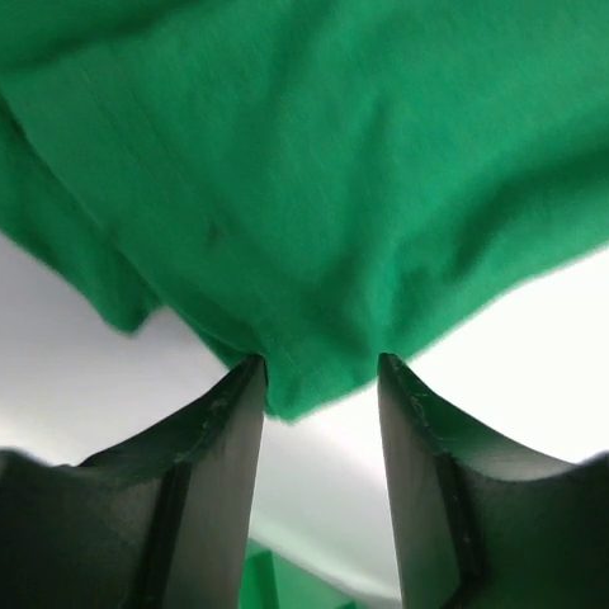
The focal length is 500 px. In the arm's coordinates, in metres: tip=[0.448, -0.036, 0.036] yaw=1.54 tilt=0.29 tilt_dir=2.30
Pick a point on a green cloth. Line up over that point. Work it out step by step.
Green cloth: at (322, 178)
Going straight down, the gripper lands at: (316, 357)
Error right in the image ≈ 0.003 m
Error up in the image ≈ 0.058 m
Image right, in the arm's axes = (cos(yaw), sin(yaw)) = (cos(1.54), sin(1.54)) = (0.031, 1.000)
Image up, in the arm's axes = (-sin(yaw), cos(yaw)) = (-1.000, 0.031)
Move = error right × image right + error up × image up = 0.003 × (0.031, 1.000) + 0.058 × (-1.000, 0.031) = (-0.058, 0.005) m
Target = tip + move = (0.448, -0.036) + (-0.058, 0.005) = (0.390, -0.031) m
Distance to move = √((-0.058)² + 0.005²) = 0.058 m
Lined up before moving (within 0.02 m)? 0.058 ≥ 0.02, so no
